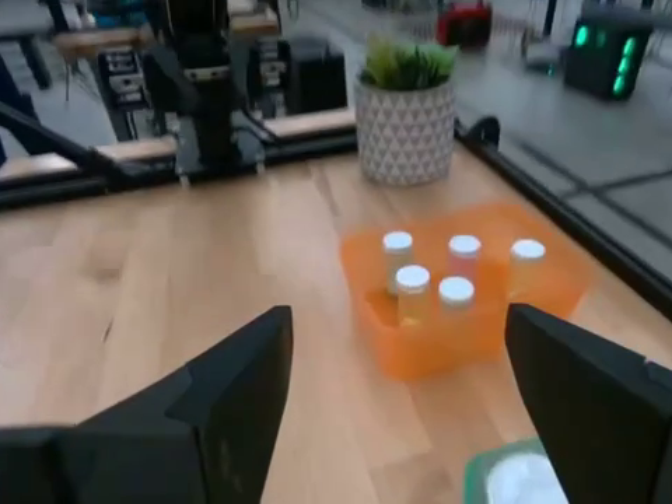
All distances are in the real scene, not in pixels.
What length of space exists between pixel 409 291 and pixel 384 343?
4.8 cm

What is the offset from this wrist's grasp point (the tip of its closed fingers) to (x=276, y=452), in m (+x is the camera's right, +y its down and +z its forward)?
(-0.059, 0.124, 0.216)

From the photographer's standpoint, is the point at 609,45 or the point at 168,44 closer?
the point at 168,44

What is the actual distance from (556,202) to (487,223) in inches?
5.78

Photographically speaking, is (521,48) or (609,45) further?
(521,48)

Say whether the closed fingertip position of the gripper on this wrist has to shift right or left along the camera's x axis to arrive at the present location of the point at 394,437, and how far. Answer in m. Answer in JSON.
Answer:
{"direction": "right", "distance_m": 0.025}

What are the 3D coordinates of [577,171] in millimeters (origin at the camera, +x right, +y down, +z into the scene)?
(1389, -462, 2517)

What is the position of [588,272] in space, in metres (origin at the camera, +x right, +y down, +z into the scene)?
(0.206, 0.017, 0.356)

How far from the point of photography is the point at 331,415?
34.6cm

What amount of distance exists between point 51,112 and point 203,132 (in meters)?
1.703

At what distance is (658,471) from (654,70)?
5053mm

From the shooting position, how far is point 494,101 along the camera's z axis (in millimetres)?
3523

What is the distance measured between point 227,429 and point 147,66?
1.507 ft

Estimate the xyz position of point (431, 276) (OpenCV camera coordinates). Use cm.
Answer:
(9.4, 2.4, 44.0)

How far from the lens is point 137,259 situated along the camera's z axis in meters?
0.534

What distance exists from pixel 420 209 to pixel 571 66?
3.805 m

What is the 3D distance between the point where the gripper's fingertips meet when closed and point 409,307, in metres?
0.270

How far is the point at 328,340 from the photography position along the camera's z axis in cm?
40.7

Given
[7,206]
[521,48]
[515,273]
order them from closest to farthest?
[515,273] → [7,206] → [521,48]

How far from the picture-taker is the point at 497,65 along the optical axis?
14.197 ft

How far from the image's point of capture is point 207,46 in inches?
18.40

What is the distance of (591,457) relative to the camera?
2.94 inches

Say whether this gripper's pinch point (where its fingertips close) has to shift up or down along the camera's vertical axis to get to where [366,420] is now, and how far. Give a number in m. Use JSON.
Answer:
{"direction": "down", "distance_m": 0.107}

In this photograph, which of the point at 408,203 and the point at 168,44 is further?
the point at 408,203

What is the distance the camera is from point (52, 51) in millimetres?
1756

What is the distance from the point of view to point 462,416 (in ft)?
1.093

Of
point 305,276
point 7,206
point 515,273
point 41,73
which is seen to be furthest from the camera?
point 41,73
